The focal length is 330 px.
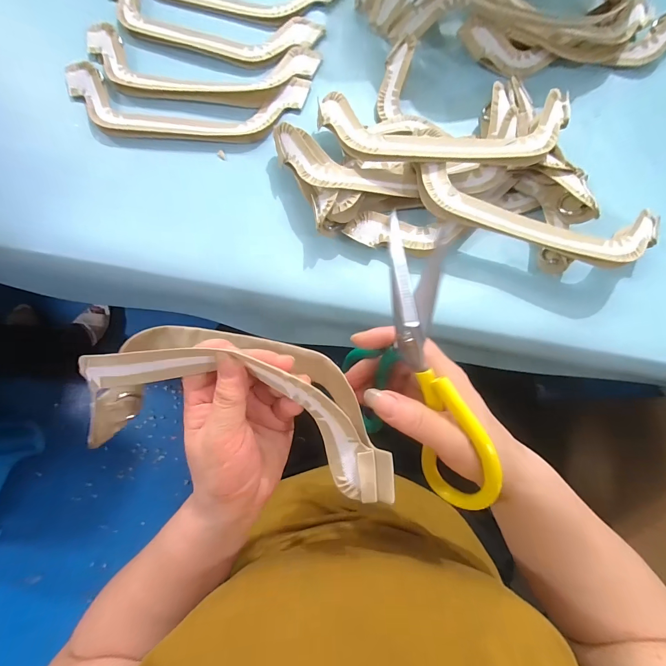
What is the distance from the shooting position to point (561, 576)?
239 millimetres

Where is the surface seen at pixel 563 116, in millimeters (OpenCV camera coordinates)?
(225, -212, 318)

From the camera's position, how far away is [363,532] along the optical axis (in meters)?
0.30

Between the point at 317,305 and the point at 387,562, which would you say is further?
the point at 317,305

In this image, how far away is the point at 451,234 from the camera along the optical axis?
1.031 ft

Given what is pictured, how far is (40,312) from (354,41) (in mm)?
1192

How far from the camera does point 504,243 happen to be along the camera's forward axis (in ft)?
1.08

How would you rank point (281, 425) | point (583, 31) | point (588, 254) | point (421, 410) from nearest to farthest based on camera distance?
1. point (421, 410)
2. point (281, 425)
3. point (588, 254)
4. point (583, 31)

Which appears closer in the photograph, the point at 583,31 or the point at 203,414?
the point at 203,414

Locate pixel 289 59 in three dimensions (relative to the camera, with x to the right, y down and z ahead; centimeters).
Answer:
(-5.0, -31.2, 37.2)

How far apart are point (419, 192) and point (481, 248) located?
8.5 cm

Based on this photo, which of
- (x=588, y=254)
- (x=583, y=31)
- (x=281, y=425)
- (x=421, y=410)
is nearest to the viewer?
(x=421, y=410)

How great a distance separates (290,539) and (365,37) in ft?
1.79

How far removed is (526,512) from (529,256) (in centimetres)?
23.3

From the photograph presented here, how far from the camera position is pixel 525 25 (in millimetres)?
351

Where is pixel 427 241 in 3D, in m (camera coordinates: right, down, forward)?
(0.091, -0.088, 0.313)

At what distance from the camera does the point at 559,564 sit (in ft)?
0.79

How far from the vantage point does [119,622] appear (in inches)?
9.20

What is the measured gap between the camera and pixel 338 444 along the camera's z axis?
206 millimetres

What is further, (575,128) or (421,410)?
(575,128)

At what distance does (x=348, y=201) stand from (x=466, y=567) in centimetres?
31.7

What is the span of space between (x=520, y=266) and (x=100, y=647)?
468 millimetres

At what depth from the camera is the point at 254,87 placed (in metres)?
0.35
